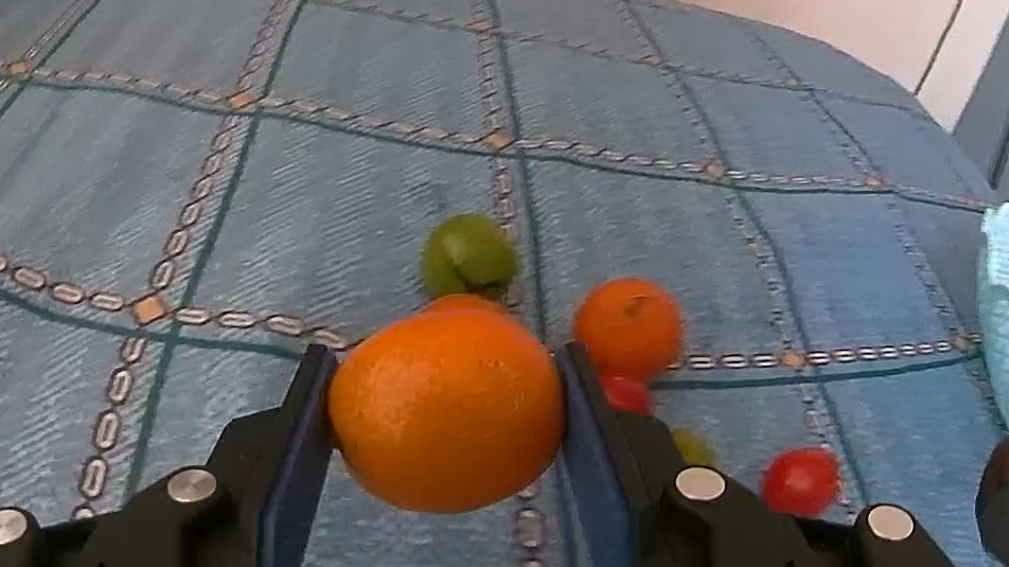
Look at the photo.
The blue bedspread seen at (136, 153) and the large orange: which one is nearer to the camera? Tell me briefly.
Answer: The large orange, I think.
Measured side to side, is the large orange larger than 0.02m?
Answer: Yes.
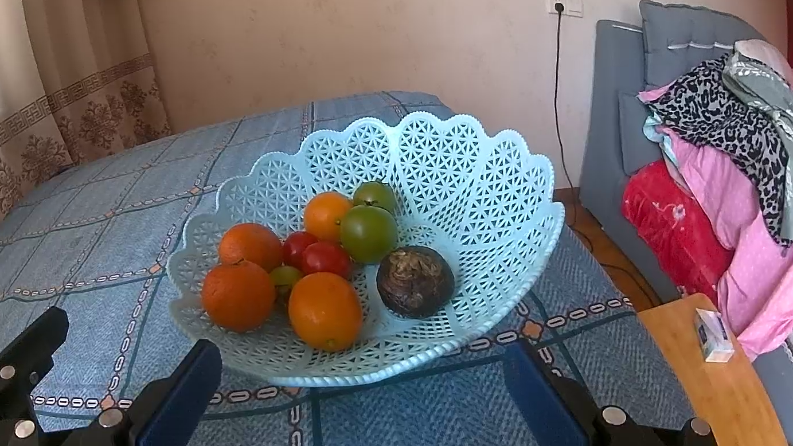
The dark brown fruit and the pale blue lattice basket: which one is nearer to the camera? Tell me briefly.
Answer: The dark brown fruit, I think.
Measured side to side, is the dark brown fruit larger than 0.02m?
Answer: Yes.
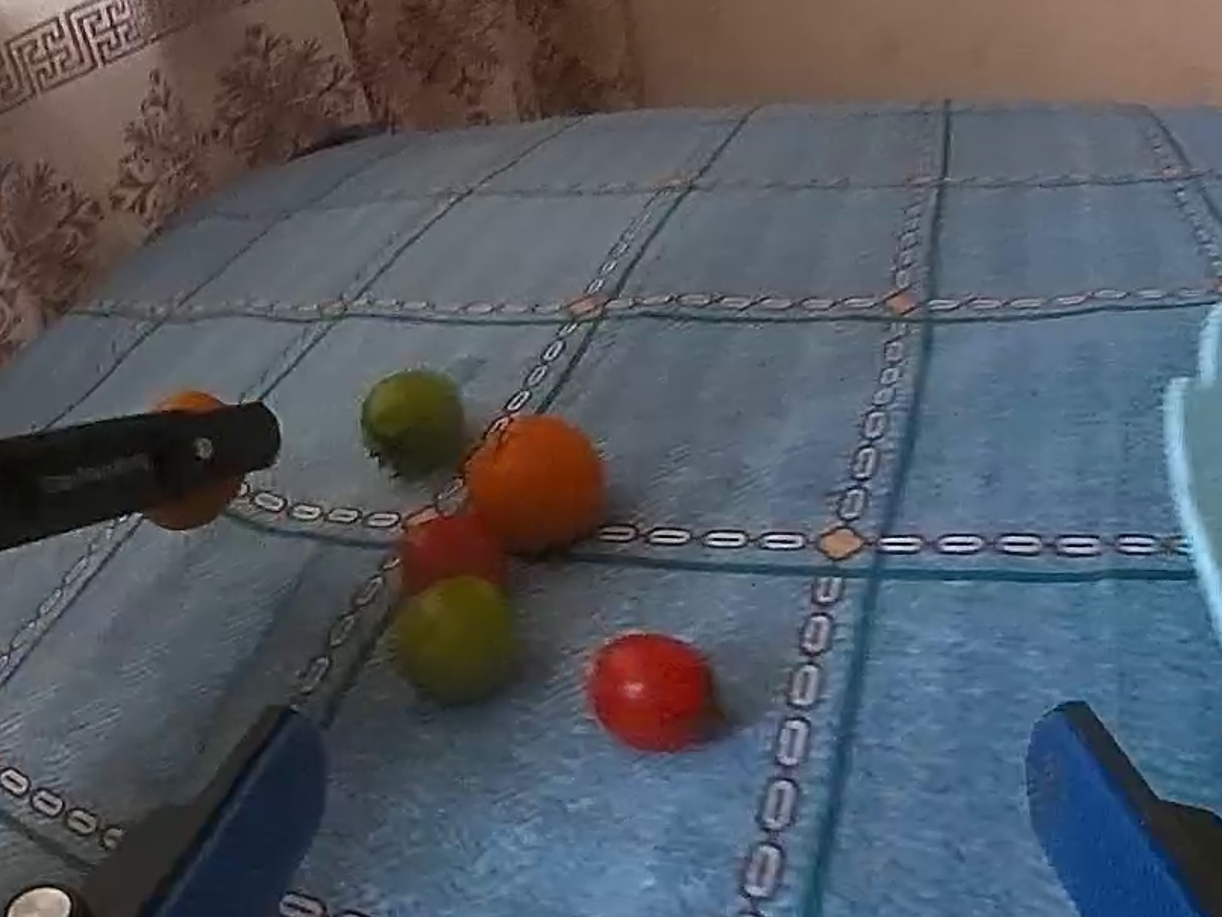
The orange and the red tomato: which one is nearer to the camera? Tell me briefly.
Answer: The red tomato, I think.
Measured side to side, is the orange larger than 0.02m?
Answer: Yes.
